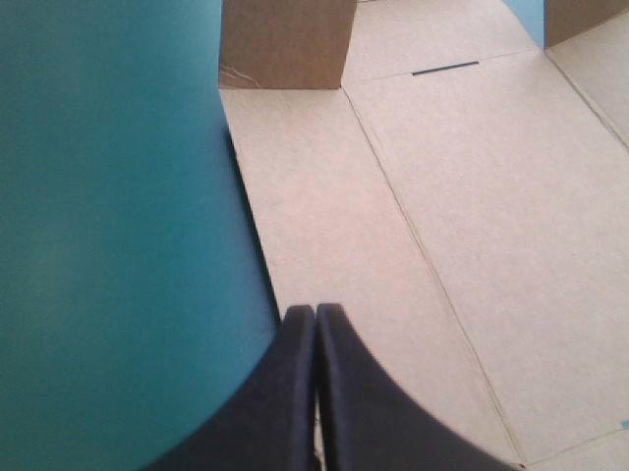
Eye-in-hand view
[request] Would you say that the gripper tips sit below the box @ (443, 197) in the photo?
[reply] yes
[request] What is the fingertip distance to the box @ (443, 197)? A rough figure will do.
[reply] 19cm
